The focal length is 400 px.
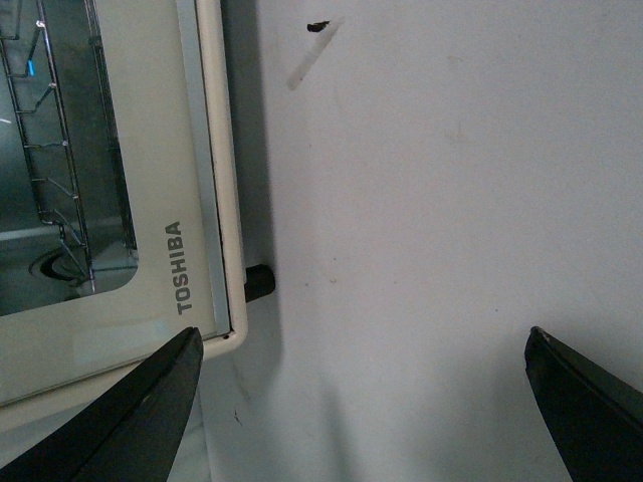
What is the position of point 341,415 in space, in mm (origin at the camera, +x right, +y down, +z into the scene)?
(9, 78, 185)

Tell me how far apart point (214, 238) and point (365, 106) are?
0.08m

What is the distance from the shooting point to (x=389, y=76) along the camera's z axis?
0.401 ft

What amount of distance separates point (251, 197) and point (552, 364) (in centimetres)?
16.2

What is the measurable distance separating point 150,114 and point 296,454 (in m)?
0.20

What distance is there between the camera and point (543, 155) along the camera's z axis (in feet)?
0.30

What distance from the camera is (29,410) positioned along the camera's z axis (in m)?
0.14

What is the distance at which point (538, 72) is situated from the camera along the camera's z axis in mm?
88

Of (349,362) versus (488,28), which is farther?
(349,362)

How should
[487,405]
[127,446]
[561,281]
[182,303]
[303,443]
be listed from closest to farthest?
[127,446] < [561,281] < [487,405] < [182,303] < [303,443]

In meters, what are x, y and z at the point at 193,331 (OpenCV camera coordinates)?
(-0.030, 0.020, 0.095)

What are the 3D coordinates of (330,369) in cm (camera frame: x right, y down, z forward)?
(0.4, 5.6, 18.5)

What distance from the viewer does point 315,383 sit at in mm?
198

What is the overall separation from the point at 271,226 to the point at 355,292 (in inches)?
2.56

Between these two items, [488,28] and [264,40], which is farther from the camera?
[264,40]

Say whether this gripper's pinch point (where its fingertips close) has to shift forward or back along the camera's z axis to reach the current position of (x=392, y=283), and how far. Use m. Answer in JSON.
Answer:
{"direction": "forward", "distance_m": 0.038}

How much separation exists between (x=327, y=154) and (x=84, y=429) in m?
0.12

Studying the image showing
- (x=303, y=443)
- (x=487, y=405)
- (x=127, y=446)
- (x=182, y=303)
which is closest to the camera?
(x=127, y=446)

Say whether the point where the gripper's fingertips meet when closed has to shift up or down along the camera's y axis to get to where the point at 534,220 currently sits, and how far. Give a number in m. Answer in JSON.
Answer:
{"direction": "up", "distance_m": 0.028}

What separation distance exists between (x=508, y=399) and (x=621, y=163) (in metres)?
0.07

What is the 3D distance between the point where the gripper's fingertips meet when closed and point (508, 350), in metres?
0.04

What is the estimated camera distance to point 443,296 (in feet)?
0.40

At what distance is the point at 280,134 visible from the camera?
17.9 centimetres

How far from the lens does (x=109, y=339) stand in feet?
0.51

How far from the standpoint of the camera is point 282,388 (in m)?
0.23

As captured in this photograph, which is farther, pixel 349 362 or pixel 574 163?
pixel 349 362

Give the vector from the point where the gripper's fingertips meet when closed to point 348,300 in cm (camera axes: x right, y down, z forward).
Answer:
(0.2, 0.0, 6.2)
